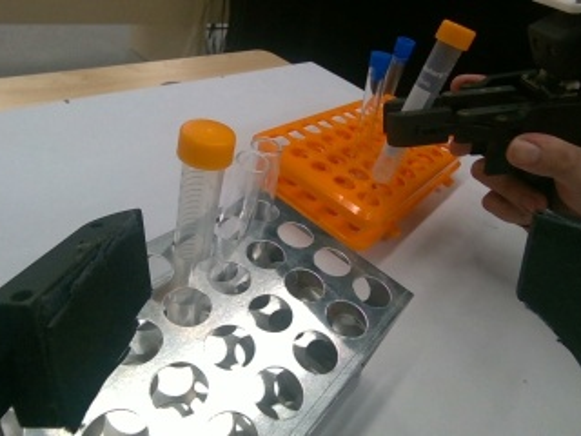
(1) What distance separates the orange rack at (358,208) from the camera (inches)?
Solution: 11.0 in
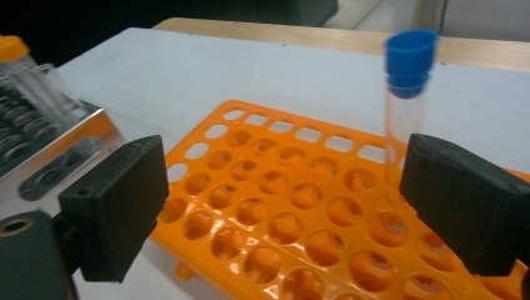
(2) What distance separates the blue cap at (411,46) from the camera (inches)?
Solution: 3.7 in
